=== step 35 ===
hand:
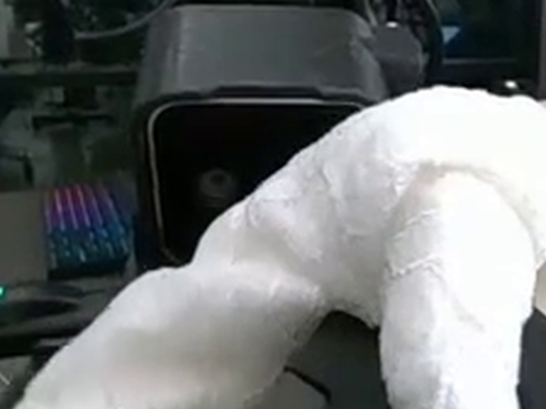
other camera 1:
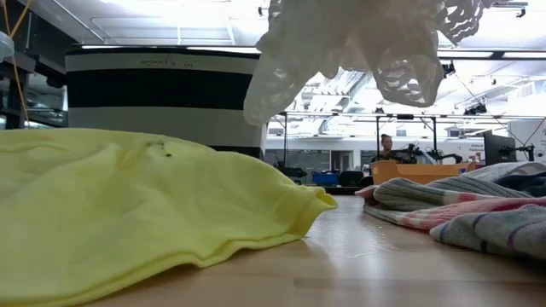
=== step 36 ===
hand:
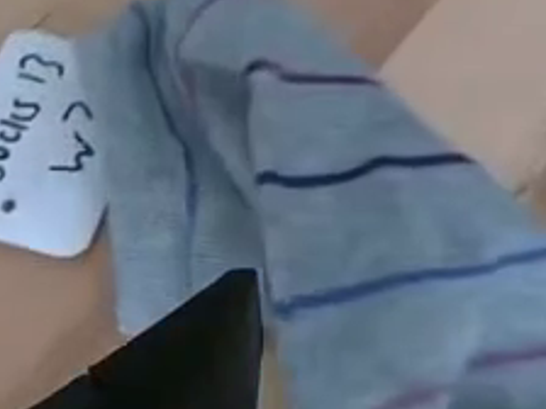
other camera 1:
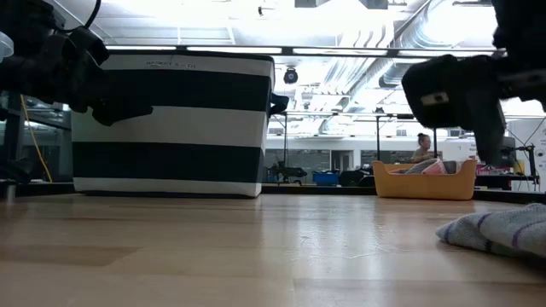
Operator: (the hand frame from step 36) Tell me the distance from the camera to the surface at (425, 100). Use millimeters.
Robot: ~190 mm
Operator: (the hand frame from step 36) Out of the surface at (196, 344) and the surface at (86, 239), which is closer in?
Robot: the surface at (196, 344)
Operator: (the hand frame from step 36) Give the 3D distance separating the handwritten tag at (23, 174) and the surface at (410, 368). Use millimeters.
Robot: ~98 mm
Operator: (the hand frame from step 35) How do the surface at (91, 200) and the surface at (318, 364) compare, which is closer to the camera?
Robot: the surface at (318, 364)
